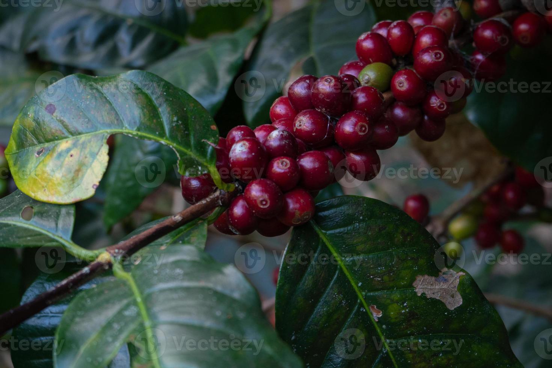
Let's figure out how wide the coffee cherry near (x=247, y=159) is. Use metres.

Approximately 0.012m

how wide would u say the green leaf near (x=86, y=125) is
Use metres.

Approximately 0.039m

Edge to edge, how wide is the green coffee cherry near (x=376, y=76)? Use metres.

Approximately 0.012m

